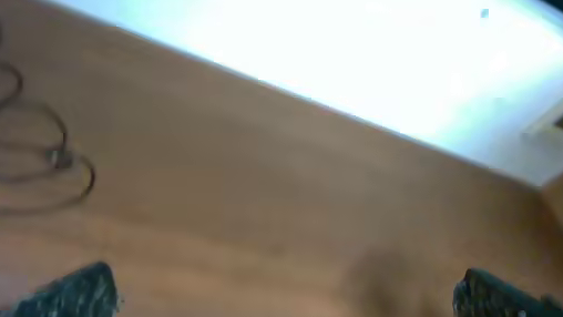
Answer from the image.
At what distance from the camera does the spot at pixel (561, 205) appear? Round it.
It's about 99 centimetres away.
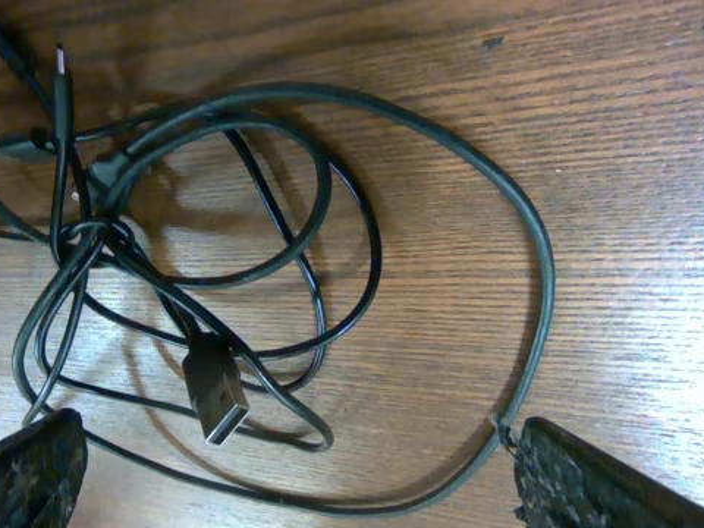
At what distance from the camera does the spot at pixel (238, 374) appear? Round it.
It's about 16 centimetres away.
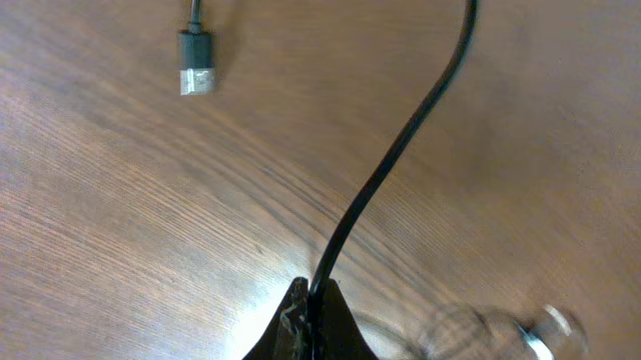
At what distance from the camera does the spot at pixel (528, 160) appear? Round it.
It's about 23 centimetres away.
